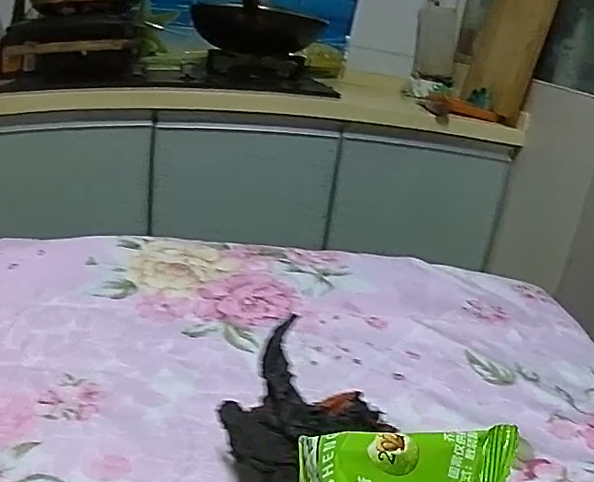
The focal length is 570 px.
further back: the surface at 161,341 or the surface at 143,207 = the surface at 143,207
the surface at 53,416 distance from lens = 291 mm
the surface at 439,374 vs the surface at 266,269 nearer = the surface at 439,374
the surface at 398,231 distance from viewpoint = 1191 mm
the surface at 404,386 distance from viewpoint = 349 mm
